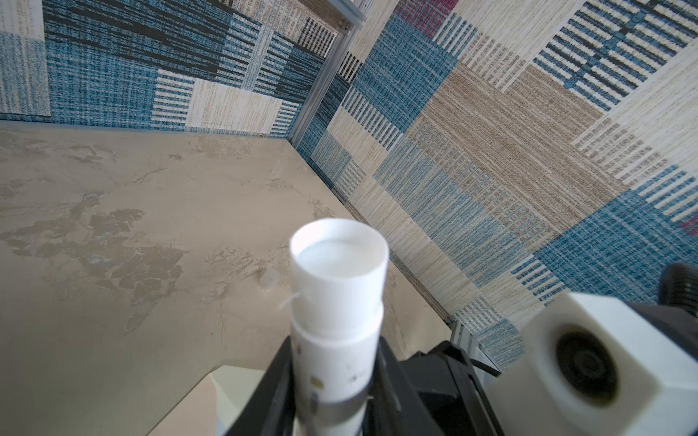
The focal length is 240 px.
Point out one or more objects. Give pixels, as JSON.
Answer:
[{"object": "tube", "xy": [340, 295]}]

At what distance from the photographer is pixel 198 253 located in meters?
0.375

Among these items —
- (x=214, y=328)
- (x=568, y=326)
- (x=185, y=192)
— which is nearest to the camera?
(x=568, y=326)

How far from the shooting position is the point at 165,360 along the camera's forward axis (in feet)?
0.892

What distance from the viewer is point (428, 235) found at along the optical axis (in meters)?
0.669

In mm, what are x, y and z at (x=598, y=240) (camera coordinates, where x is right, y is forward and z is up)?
(520, 481, -55)

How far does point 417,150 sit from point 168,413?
65.1 cm

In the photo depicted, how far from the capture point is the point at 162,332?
28.7 centimetres

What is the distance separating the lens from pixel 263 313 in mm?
370

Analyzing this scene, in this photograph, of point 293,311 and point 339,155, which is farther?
point 339,155

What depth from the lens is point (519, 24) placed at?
488mm

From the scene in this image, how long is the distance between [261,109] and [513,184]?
0.660 m

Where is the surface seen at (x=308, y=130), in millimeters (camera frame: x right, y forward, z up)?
(-93, 838, 255)

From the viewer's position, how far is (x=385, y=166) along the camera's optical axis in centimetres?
70.3

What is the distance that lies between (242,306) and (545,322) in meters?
0.355

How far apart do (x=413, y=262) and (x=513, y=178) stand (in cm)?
31.4

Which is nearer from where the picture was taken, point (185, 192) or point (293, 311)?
point (293, 311)

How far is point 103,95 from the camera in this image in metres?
0.429
